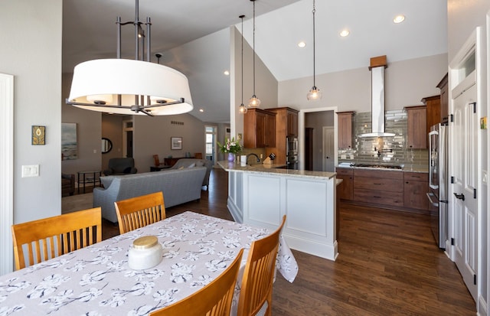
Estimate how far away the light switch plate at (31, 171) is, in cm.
231.6
